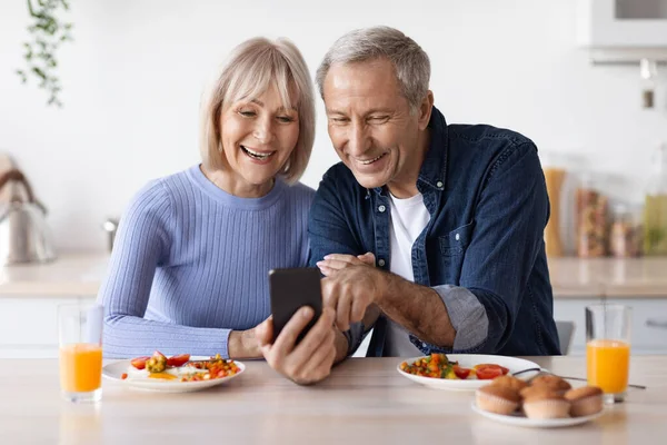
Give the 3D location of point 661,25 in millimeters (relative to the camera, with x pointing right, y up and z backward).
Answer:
(1087, 653, -3057)

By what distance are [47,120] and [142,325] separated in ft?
5.65

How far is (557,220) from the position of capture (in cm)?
334

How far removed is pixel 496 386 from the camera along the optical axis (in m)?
1.34

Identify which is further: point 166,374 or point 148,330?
point 148,330

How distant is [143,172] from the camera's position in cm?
340

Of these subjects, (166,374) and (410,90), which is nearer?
(166,374)

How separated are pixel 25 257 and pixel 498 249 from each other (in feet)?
6.21

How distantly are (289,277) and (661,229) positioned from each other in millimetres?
2277

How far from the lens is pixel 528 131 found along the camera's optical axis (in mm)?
3375

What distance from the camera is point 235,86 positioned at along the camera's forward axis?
202cm

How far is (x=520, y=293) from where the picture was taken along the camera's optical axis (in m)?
1.92

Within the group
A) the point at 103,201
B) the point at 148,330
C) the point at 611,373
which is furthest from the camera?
the point at 103,201

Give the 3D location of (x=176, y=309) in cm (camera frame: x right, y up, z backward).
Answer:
(-36, -20, -209)

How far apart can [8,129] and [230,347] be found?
6.37 ft

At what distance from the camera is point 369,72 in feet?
6.23

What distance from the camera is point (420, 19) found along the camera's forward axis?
131 inches

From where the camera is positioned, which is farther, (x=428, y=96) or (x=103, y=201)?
(x=103, y=201)

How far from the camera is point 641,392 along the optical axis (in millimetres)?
1486

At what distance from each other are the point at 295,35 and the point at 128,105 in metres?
0.66

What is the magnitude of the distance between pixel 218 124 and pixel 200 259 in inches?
12.3

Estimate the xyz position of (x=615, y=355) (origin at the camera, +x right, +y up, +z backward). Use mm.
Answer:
(430, -203, -1411)

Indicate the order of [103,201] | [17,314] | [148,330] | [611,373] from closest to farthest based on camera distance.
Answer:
[611,373], [148,330], [17,314], [103,201]
